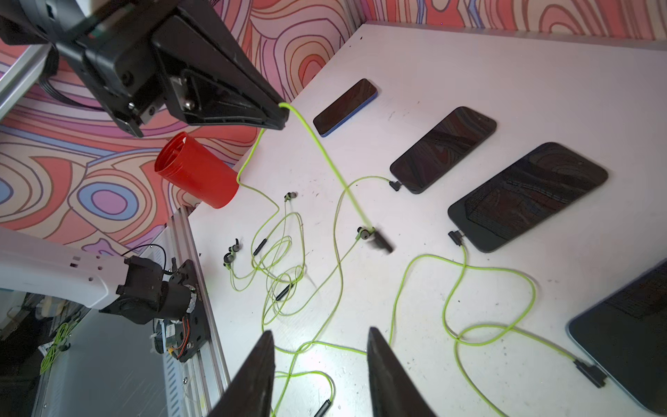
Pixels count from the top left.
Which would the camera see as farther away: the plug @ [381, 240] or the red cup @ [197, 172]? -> The red cup
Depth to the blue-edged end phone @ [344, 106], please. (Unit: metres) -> 0.520 m
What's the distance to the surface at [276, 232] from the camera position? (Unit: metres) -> 0.465 m
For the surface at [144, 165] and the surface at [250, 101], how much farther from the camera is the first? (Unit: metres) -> 0.424 m
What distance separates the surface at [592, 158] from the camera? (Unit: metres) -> 0.274 m
